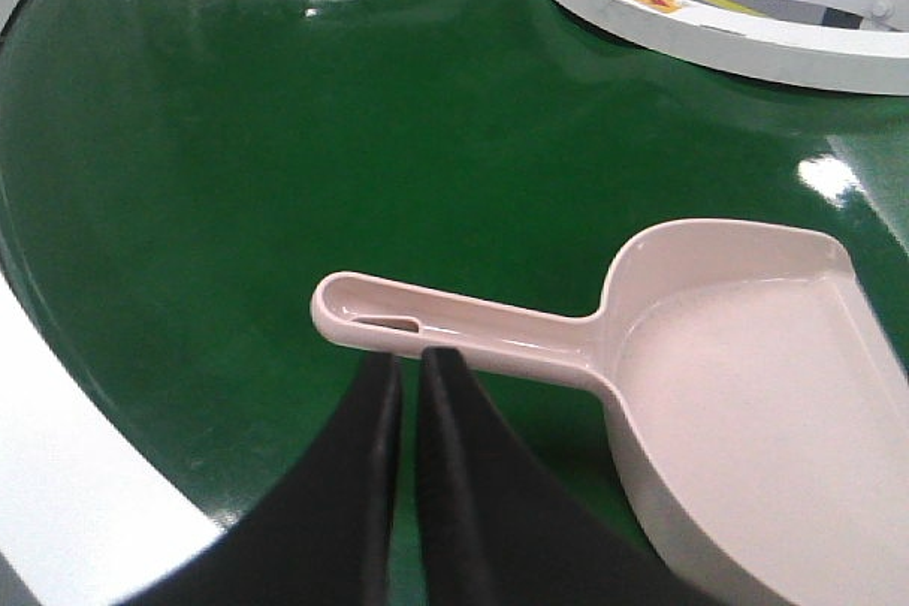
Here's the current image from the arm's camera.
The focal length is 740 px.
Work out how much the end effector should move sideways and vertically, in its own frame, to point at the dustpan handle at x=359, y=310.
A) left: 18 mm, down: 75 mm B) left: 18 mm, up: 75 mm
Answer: A)
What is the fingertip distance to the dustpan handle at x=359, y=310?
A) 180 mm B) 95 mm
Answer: A)
